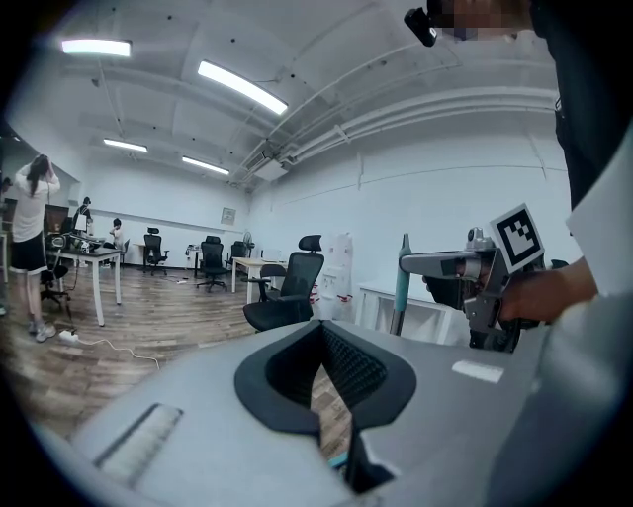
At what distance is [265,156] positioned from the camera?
2599 mm

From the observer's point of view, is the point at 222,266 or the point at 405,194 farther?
the point at 222,266

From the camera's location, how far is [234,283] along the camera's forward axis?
2747mm

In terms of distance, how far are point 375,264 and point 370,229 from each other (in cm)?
47.2

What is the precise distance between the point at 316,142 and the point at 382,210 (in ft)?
4.727

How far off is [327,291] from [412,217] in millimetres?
1401

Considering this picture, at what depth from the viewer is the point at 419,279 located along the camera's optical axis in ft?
4.706

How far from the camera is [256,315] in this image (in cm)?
110.6

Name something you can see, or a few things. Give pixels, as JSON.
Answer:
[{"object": "handle", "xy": [401, 289]}]

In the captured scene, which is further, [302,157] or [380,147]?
[302,157]

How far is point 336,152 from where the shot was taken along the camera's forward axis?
2392 mm

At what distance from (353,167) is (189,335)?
306.9cm

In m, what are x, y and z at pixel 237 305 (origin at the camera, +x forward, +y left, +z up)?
(2.158, 1.279, -0.883)

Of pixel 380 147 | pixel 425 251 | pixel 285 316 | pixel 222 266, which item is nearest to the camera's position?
pixel 285 316

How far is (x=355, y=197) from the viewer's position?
207.0 cm

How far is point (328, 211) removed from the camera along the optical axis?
238.3 cm

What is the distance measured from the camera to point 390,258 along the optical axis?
5.519 ft

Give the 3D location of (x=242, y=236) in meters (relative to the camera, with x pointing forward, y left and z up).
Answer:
(4.799, 2.558, 0.516)
